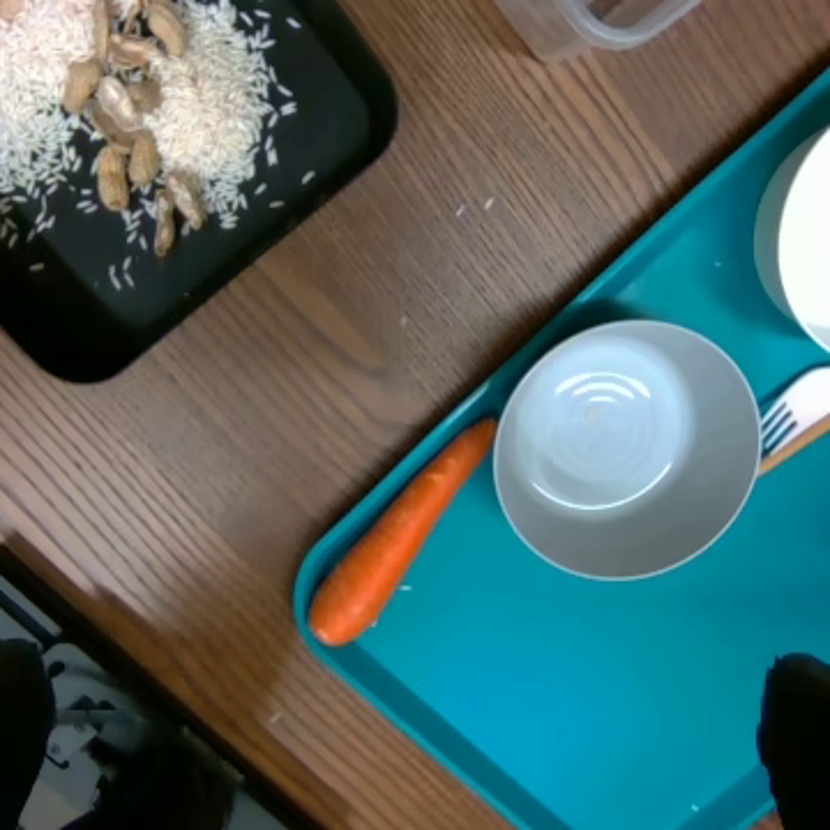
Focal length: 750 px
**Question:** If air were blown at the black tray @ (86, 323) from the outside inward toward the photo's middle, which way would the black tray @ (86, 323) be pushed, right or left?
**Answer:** right

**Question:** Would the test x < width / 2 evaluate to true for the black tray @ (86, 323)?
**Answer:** yes

